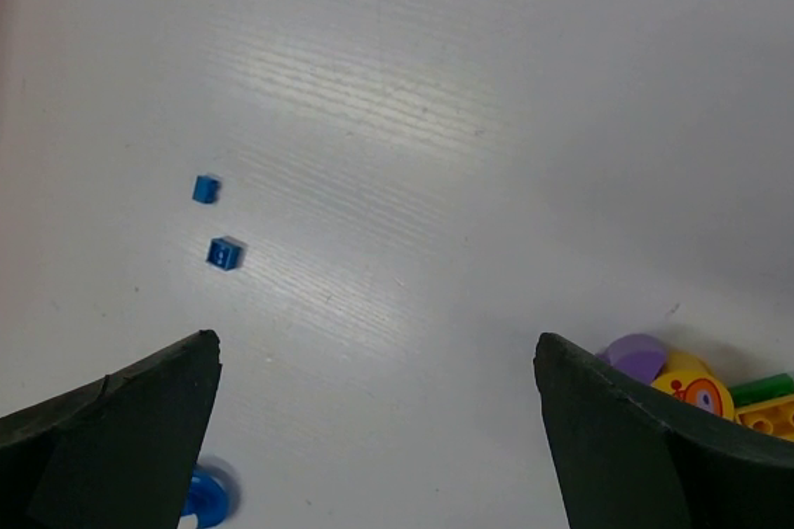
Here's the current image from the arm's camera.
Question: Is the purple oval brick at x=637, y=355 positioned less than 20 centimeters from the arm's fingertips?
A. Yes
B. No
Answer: A. Yes

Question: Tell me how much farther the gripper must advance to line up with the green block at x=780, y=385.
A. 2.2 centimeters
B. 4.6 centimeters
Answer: B. 4.6 centimeters

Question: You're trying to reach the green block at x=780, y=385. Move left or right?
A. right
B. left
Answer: A. right

